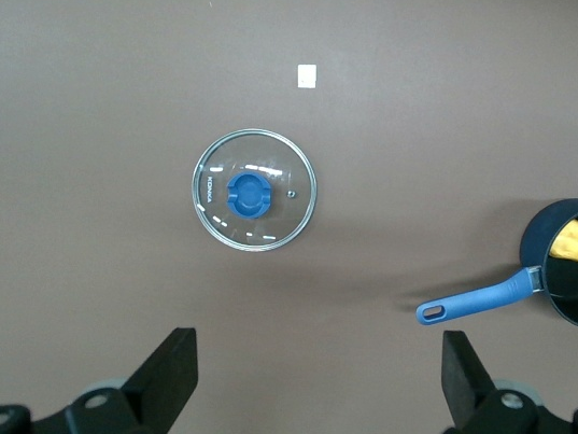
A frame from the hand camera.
### Which way, left or right in the image, would the blue knob be shoved if the handle were pushed straight into it?
left

### From the viewpoint of someone facing the lens, which side is the blue knob on when compared to the handle, left or right?
right

